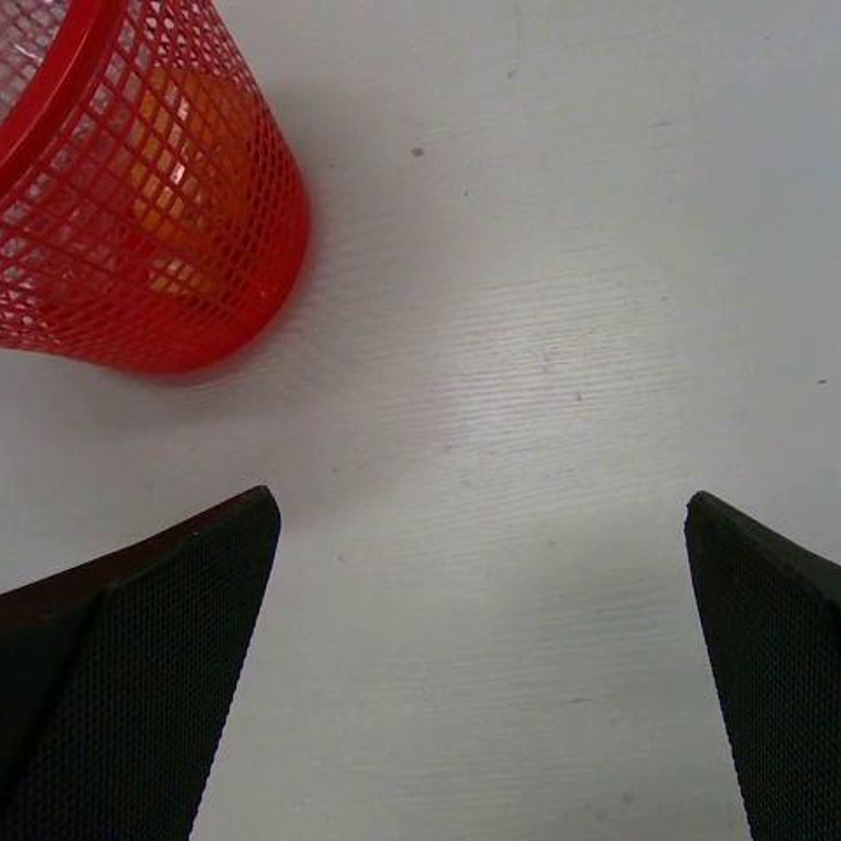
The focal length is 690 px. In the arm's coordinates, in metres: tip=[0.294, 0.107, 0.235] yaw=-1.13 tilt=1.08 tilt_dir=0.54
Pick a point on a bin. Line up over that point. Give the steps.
Bin: at (53, 263)
Where the gripper would land: (567, 538)
Offset right in the image ≈ -0.168 m
Offset up in the image ≈ 0.090 m
Image right, in the arm's axes = (cos(yaw), sin(yaw)) = (cos(-1.13), sin(-1.13)) = (0.427, -0.904)
Image up, in the arm's axes = (-sin(yaw), cos(yaw)) = (0.904, 0.427)
Move = offset right × image right + offset up × image up = -0.168 × (0.427, -0.904) + 0.090 × (0.904, 0.427) = (0.010, 0.190) m
Target = tip + move = (0.294, 0.107) + (0.010, 0.190) = (0.304, 0.297) m
Distance to move = √(0.010² + 0.190²) = 0.190 m
Lined up before the move (within 0.02 m)? 0.190 ≥ 0.02, so no
